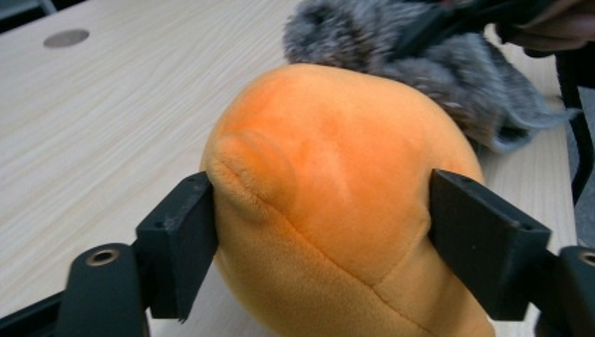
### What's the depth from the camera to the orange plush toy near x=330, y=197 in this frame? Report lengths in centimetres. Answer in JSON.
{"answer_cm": 8.1}

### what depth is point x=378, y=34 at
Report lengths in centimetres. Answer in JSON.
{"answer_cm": 13.9}

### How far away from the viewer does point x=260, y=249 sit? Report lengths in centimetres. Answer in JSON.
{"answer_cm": 8.3}

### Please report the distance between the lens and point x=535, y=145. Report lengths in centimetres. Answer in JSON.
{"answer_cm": 22.8}

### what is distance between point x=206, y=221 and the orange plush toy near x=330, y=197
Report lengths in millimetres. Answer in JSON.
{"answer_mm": 34}

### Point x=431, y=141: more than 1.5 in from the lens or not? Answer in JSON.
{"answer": true}

